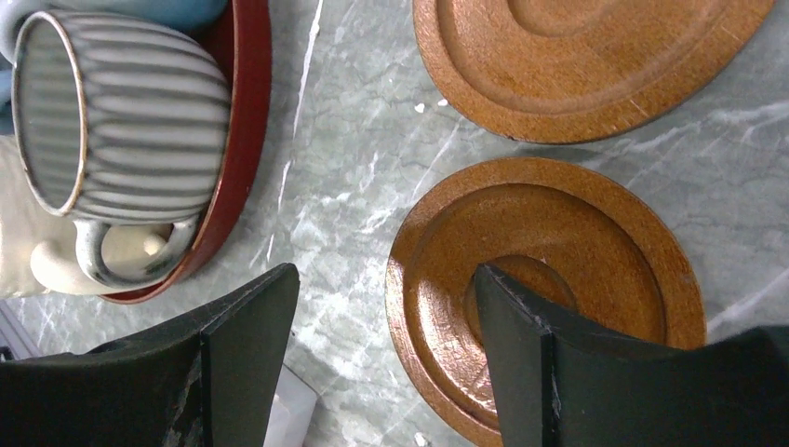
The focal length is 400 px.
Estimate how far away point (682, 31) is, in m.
0.111
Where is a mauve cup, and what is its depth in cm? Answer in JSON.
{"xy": [122, 98], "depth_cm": 16.1}
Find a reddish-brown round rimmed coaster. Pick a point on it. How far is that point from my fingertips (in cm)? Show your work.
Where the fingertips would meet: pixel (386, 272), depth ≈ 14.9 cm
Reddish-brown round rimmed coaster: pixel (560, 70), depth ≈ 13.0 cm
Ahead = object depth - fingertip depth = 13.0 - 14.9 = -1.9 cm
Right of the fingertips ≈ 5.7 cm
Down from the fingertips ≈ -6.7 cm
Straight-line distance = √(ahead² + right² + down²) = √((-1.9)² + 5.7² + (-6.7)²) = 9.0 cm
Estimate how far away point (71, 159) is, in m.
0.181
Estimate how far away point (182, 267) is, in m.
0.224
